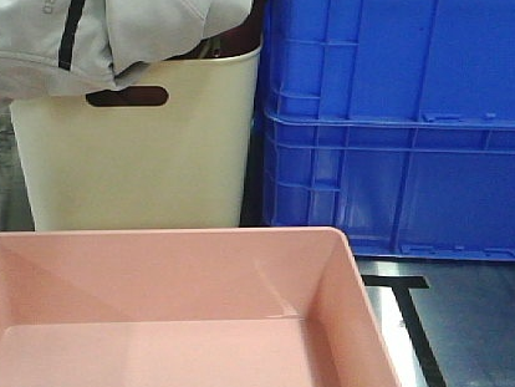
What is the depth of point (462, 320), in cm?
58.9
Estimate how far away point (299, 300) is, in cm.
57.6
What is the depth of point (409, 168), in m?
0.619
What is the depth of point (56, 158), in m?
0.600
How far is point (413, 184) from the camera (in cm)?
63.1
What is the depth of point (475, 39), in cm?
56.1
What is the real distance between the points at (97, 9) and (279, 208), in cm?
31.3
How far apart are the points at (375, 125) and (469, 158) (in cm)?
11.1
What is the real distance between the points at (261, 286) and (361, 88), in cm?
20.9
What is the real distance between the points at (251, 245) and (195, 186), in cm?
10.1
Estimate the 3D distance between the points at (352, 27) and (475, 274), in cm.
30.2
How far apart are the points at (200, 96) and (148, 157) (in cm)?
8.5
